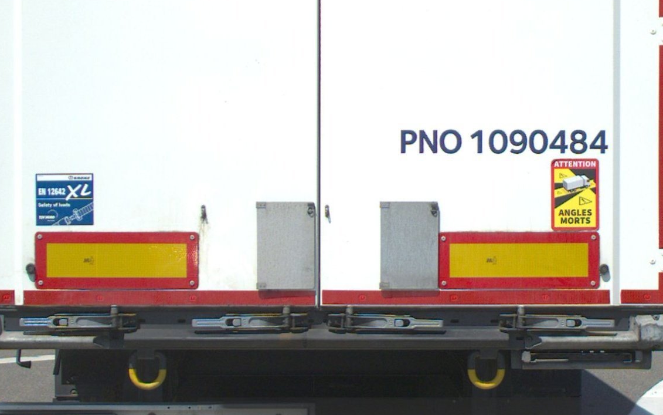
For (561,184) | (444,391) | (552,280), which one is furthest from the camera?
(444,391)

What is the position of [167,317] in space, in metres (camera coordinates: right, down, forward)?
(-0.57, 0.38, 6.96)

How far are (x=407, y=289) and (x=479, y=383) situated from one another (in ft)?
5.64

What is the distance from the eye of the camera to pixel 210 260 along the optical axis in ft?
23.0

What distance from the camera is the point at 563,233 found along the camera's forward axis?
7.26 meters

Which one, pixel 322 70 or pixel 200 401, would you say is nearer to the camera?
pixel 322 70

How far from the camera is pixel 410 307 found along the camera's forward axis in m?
6.96

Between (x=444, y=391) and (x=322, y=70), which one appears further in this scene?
(x=444, y=391)

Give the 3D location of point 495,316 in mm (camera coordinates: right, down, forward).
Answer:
(570, 374, 6953)

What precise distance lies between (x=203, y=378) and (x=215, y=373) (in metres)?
0.06

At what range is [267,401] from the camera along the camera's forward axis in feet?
32.9

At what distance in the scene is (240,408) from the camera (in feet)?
32.8

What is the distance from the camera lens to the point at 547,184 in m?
7.41

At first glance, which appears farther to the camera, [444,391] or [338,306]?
[444,391]

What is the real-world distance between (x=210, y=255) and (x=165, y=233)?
11.9 inches

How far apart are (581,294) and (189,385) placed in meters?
2.35

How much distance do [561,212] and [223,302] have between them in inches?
52.4

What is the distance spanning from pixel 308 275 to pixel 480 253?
66 centimetres

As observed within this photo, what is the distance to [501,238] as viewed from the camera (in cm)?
732

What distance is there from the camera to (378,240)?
737 centimetres

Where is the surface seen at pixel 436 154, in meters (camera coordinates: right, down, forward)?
(0.38, -0.19, 7.22)

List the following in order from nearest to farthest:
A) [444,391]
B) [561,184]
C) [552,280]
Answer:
[552,280]
[561,184]
[444,391]

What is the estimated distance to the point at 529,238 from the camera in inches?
287
